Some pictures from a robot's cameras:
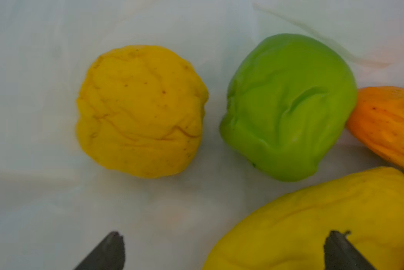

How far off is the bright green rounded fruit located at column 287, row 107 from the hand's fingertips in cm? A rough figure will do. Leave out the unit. 6
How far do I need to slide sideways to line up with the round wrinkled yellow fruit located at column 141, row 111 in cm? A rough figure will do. left: 4
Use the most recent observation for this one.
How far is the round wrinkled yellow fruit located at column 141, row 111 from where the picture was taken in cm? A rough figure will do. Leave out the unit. 12
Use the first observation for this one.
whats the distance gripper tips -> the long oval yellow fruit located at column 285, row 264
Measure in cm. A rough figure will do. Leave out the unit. 4
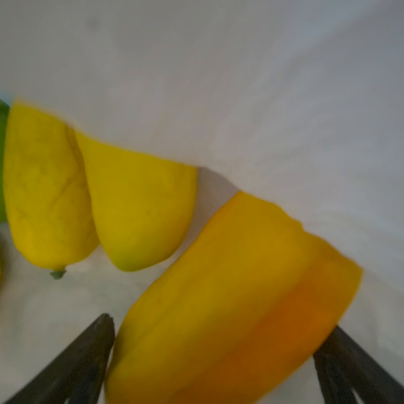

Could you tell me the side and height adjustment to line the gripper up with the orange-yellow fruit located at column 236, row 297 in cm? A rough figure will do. right: 1; up: 3
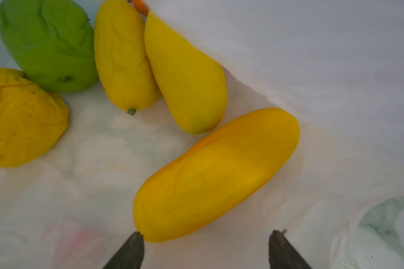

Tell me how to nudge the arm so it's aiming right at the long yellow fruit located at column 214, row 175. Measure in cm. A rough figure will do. right: 1; up: 1
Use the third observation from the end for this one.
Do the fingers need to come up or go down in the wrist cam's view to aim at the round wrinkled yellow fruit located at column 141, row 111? up
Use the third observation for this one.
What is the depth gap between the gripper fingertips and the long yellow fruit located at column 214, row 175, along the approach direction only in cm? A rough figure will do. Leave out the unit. 3
